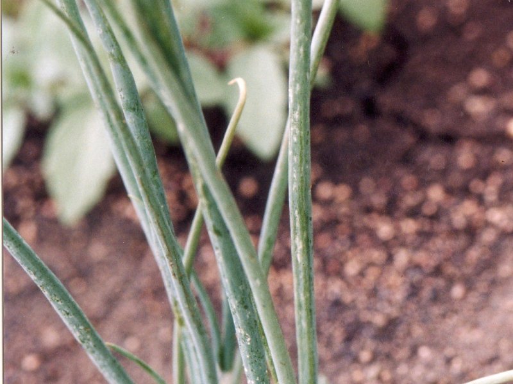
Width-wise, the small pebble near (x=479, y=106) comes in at 1.2 cm.
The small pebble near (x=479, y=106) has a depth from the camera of 39.2 cm.
